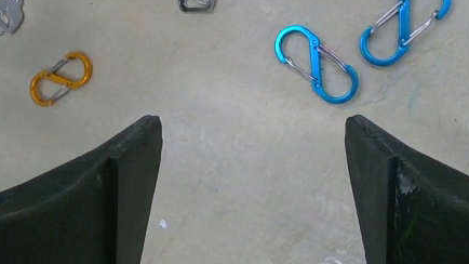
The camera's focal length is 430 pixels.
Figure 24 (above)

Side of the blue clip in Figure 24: right.
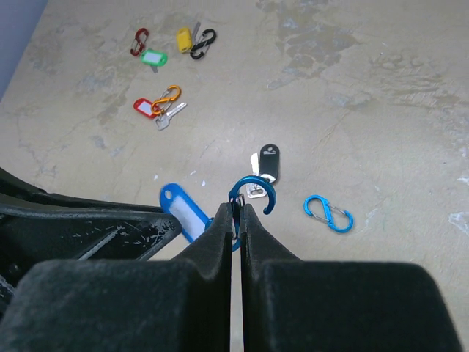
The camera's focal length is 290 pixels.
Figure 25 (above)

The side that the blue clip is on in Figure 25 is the right.
